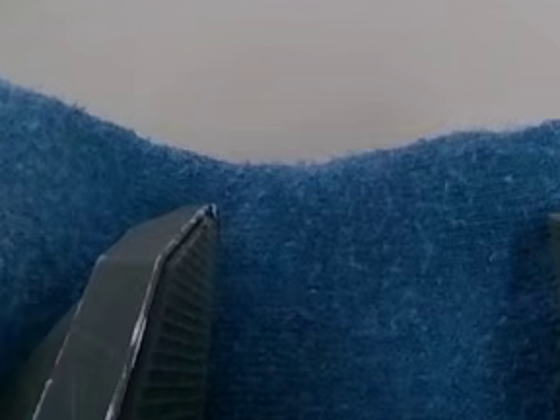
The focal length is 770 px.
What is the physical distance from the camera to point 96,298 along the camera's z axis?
74 mm

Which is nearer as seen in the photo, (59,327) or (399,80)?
(59,327)

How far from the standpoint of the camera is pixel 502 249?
101 mm

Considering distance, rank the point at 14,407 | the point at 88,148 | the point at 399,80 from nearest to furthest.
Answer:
the point at 14,407
the point at 88,148
the point at 399,80

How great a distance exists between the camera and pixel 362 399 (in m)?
0.092

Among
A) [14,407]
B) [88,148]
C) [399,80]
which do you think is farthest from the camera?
[399,80]

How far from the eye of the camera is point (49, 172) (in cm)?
8.8

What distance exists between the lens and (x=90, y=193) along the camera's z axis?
9.4 cm

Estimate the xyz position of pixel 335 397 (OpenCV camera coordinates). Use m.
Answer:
(0.007, 0.022, 0.091)

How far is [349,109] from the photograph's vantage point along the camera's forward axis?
0.139 m

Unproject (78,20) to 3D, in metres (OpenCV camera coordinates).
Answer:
(-0.039, -0.037, 0.148)

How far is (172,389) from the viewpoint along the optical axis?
2.93 inches

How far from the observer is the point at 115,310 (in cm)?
7.2

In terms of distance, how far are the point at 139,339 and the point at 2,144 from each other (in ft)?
0.095

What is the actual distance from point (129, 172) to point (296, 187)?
0.93 inches

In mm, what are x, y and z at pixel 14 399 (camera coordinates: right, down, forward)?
(-22, 16, 66)

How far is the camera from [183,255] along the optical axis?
8.3cm

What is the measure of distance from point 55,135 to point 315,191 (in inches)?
1.45

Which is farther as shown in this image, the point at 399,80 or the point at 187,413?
the point at 399,80

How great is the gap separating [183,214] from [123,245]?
1.2 cm
